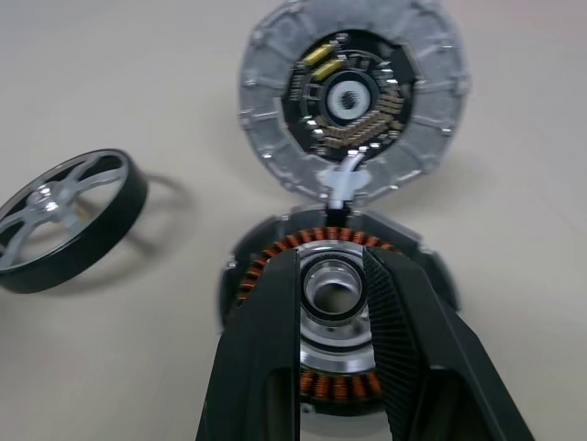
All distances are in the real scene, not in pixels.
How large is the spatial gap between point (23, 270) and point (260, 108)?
0.369 feet

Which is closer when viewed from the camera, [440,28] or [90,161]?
[440,28]

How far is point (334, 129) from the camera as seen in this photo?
0.156m

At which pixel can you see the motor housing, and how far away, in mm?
[333,299], 141 mm

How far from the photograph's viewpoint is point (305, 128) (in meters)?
0.157

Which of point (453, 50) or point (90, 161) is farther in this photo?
point (90, 161)

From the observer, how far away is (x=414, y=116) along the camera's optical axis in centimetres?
14.6

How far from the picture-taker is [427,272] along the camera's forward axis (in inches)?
5.80

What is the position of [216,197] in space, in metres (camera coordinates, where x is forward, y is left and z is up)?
(0.206, 0.041, 0.012)

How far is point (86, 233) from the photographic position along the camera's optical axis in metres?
0.145

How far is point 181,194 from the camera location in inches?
8.24

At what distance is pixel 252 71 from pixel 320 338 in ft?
0.349

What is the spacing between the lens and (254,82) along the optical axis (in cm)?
14.7

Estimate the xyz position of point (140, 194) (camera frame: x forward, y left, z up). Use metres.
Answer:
(0.170, 0.070, 0.012)

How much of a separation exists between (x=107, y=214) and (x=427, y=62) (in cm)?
14.2

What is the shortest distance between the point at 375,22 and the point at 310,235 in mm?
89

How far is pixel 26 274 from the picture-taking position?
137mm
